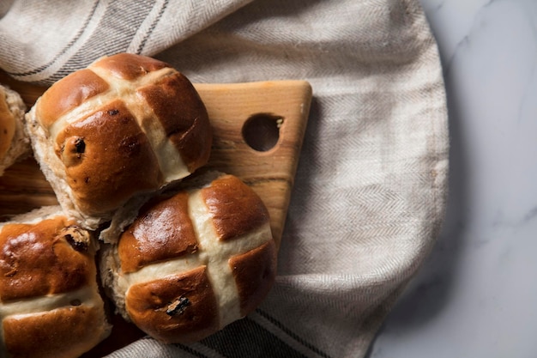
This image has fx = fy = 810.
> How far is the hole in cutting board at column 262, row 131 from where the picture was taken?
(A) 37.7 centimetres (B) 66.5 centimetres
(A) 37.7 centimetres
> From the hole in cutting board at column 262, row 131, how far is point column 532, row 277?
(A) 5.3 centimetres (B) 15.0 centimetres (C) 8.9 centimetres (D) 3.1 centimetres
(B) 15.0 centimetres
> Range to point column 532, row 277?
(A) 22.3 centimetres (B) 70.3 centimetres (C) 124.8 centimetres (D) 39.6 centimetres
(D) 39.6 centimetres
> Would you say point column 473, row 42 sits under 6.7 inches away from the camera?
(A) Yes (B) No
(B) No
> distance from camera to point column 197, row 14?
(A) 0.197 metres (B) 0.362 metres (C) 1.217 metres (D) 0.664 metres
(B) 0.362 metres
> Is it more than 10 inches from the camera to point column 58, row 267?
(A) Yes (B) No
(A) Yes
